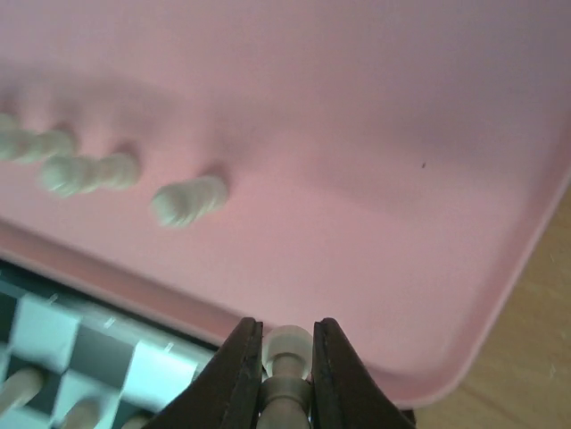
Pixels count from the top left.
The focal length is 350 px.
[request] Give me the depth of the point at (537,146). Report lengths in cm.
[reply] 15 cm
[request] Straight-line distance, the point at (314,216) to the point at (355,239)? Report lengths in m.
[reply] 0.02 m
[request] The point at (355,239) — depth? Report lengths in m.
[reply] 0.17 m
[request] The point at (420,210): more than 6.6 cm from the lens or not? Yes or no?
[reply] Yes
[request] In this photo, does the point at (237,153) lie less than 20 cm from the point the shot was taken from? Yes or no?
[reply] Yes
